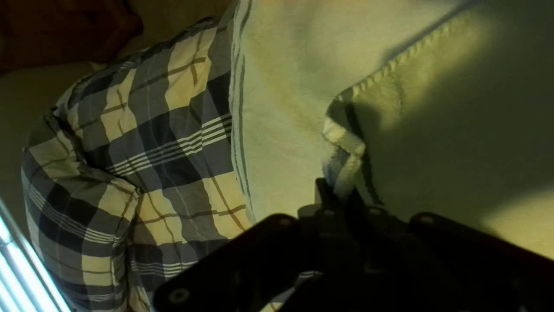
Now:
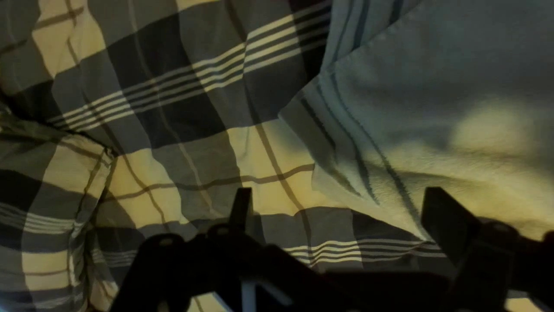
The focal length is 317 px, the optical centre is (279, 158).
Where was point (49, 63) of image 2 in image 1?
[108, 133]
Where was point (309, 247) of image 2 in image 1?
hidden
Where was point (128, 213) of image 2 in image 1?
[152, 234]
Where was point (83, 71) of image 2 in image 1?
[125, 139]
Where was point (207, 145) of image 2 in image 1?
[190, 189]
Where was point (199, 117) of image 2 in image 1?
[184, 171]
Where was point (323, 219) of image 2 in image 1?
hidden
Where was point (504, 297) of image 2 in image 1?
on the gripper
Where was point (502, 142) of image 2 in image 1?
[293, 196]
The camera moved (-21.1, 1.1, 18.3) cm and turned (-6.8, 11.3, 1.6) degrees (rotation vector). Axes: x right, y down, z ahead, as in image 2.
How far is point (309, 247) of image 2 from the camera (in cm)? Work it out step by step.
In image 1: hidden, so can't triangulate
Estimated depth ≈ 46.0 cm
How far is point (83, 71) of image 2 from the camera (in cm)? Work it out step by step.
In image 1: (125, 139)
Lens distortion: small
With the camera's turn undone = (125, 139) rotated by (6.8, -11.3, -1.6) degrees = (34, 102)
Shift in x = 34 - 83 = -49 px
Pixels from centre = 34 - 279 = -245 px
Depth = (focal length * move right - pixels from centre * move ahead) / shift = (317 * (-21.1) - (-245) * 18.3) / (-49) = (-6688.7 - (-4483.5)) / (-49) = -2205.2 / (-49) = 45.0 cm
